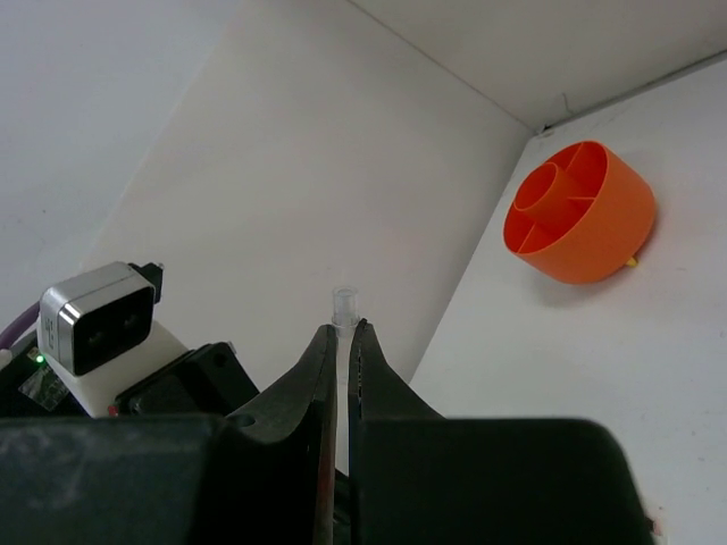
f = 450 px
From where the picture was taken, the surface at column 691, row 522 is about 31.6 centimetres away.
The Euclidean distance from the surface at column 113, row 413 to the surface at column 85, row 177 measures 59.6 centimetres.
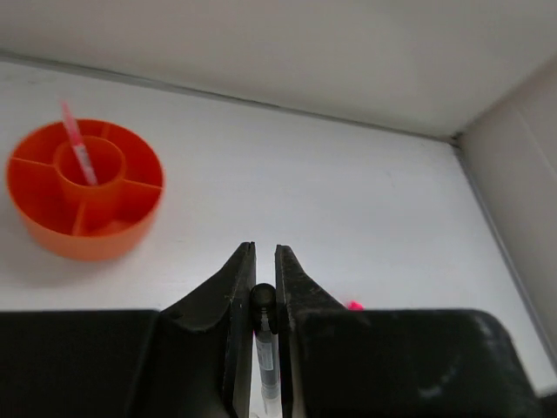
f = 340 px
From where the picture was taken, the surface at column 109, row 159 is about 36.5 centimetres away.
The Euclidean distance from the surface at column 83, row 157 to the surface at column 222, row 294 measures 32.4 centimetres.
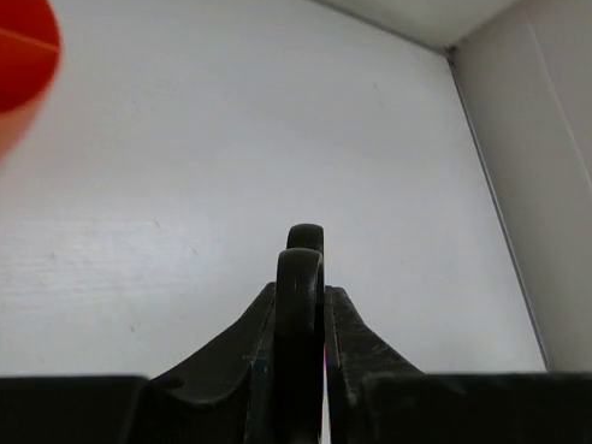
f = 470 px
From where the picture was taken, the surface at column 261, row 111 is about 54.6 centimetres away.
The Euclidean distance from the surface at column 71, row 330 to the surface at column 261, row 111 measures 31.0 centimetres.
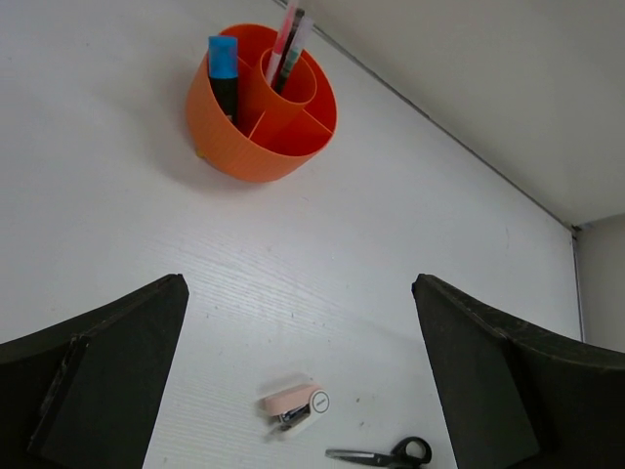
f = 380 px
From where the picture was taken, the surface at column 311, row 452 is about 40.5 centimetres away.
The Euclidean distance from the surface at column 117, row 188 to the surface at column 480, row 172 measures 64.0 centimetres.
